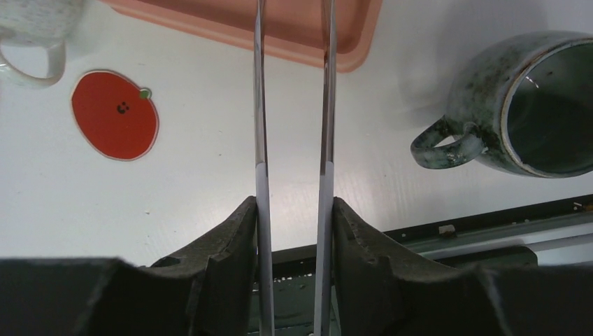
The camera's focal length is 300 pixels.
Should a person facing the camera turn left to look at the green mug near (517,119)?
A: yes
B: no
A: yes

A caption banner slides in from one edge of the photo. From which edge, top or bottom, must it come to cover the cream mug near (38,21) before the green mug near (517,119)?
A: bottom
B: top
B: top

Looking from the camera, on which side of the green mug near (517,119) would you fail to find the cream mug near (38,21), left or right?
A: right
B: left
A: right

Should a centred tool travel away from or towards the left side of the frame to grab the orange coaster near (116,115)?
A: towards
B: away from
A: towards

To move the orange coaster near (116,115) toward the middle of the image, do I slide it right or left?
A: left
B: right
B: right

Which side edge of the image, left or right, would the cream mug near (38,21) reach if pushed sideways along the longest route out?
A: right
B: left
A: right

